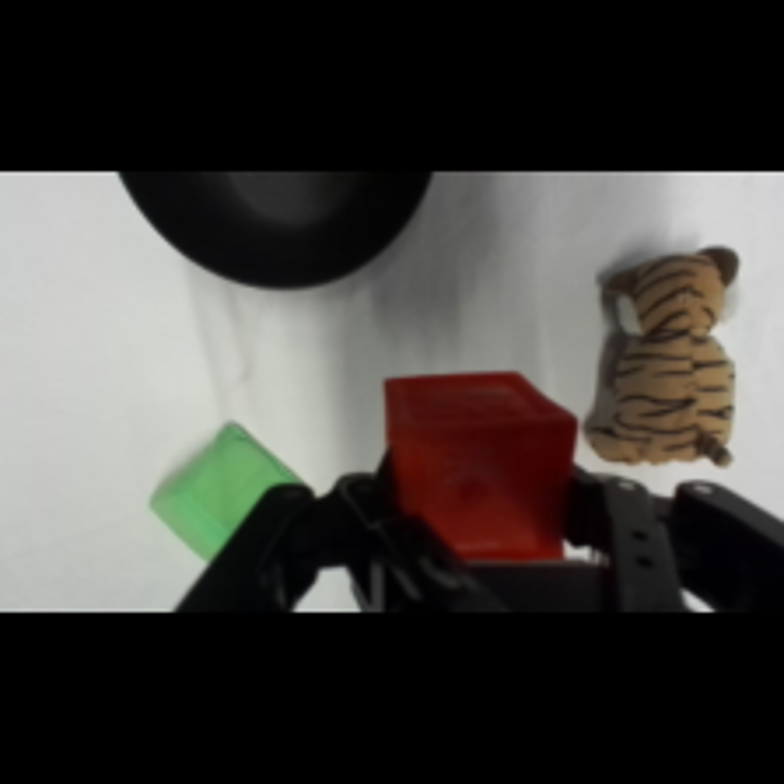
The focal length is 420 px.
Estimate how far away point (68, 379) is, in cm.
31.8
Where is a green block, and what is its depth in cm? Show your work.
Position in the image: (215, 495)
Edges: (180, 533), (267, 452)
Span in pixels = sqrt((267 - 180)^2 + (533 - 452)^2) = 119 px
Physical span: about 8.5 cm
Depth = focal length * physical span / span in pixels = 420 * 8.5 / 119 = 30.0 cm
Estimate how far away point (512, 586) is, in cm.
8.3
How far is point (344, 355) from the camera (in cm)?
31.3
